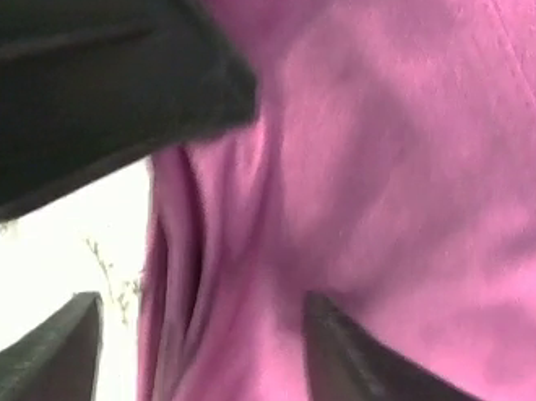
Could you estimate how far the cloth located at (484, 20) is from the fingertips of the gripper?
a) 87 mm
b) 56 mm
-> a) 87 mm
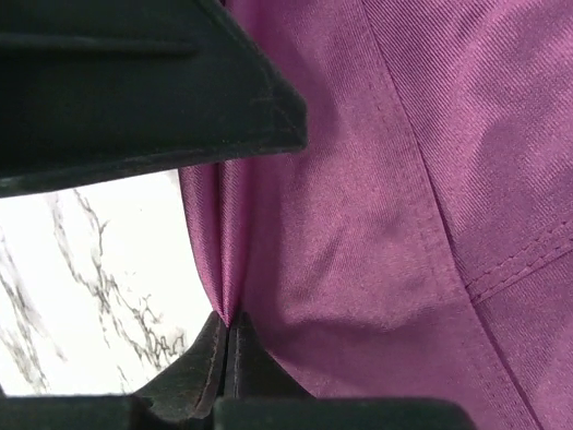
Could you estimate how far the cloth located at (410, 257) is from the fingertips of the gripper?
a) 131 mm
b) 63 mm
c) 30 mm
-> b) 63 mm
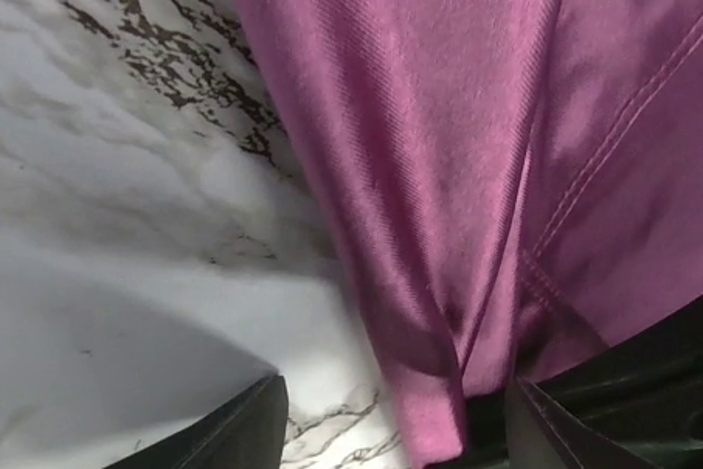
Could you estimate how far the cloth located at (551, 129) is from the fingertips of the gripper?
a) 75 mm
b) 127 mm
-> a) 75 mm
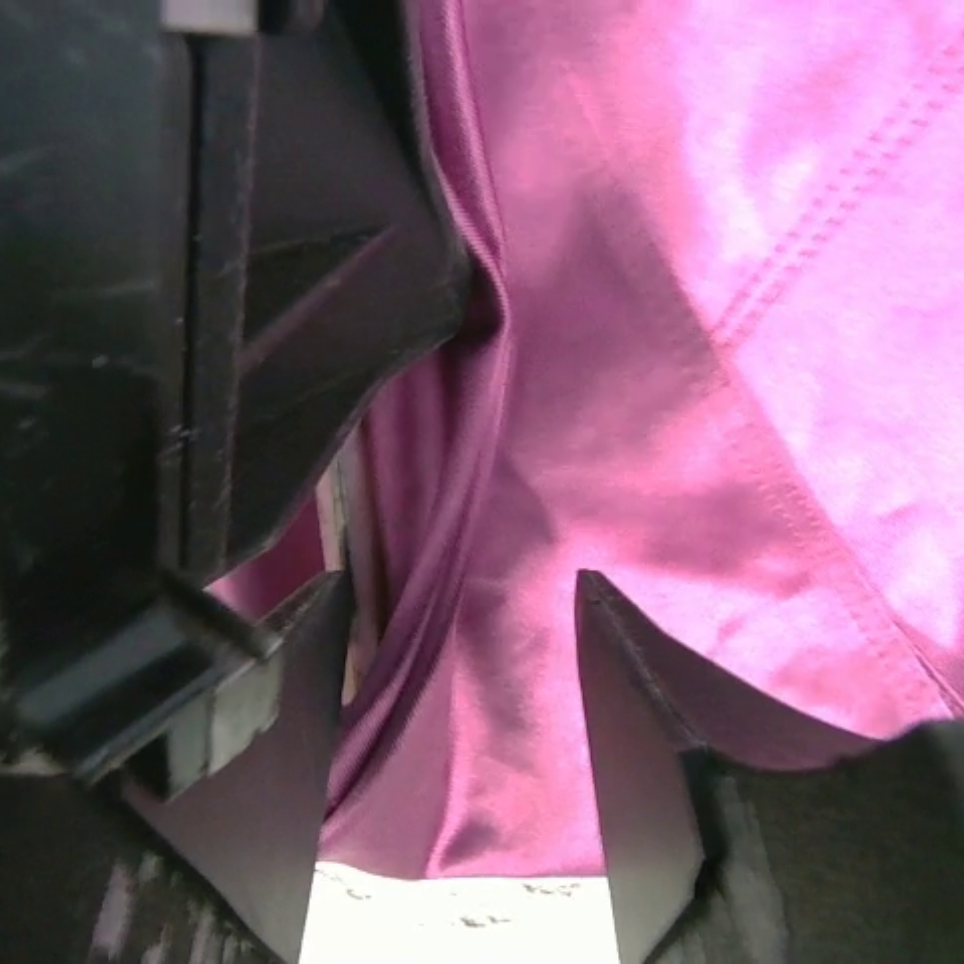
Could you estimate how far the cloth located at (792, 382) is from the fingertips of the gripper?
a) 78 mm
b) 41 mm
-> a) 78 mm
